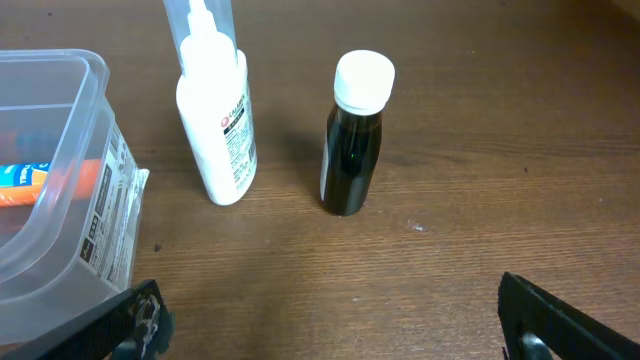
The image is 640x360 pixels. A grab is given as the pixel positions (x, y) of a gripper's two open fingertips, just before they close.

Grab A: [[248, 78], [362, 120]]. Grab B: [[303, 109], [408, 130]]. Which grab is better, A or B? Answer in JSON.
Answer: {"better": "B", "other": "finger_hits_object"}

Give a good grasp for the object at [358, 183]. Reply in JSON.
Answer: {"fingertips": [[312, 109], [400, 125]]}

